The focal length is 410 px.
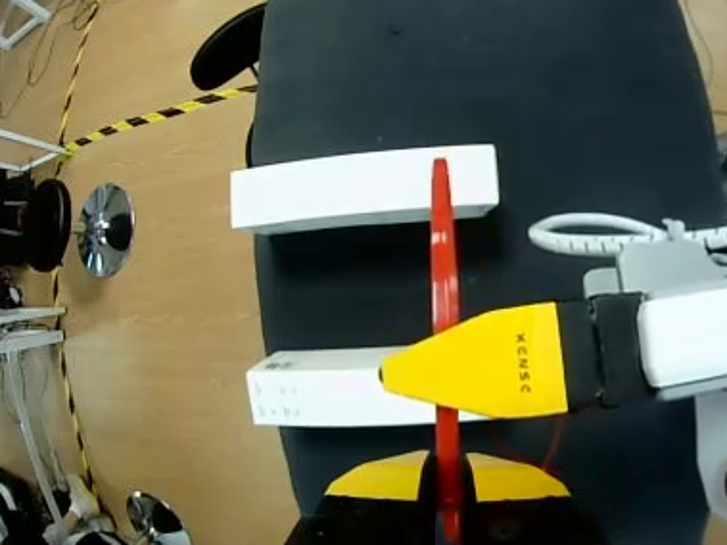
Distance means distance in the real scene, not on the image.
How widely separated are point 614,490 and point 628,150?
50.5cm

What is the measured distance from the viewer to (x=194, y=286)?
1389 millimetres

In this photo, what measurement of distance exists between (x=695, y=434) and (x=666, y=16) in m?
0.69

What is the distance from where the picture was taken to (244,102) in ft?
4.44

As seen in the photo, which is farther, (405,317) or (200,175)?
(200,175)

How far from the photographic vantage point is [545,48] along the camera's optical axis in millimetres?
468

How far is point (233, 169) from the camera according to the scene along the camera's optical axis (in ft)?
4.46

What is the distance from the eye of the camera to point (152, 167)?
4.668ft

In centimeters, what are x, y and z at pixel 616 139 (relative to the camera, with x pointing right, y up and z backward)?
(33.6, 18.9, -45.5)

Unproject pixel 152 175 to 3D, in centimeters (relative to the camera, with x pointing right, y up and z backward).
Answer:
(-85.1, 37.2, -142.2)

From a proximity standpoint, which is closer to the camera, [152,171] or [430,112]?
[430,112]

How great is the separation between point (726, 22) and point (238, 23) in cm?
204.7

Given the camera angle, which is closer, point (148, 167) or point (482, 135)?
point (482, 135)

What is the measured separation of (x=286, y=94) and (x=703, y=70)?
1697 millimetres

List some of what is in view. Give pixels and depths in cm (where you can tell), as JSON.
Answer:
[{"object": "thin red tape strap", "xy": [442, 279]}, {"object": "black table", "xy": [467, 18], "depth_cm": 48.4}]

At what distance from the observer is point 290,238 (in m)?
0.52

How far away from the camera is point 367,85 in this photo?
50.7cm

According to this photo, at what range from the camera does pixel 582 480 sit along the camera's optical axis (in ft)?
1.53
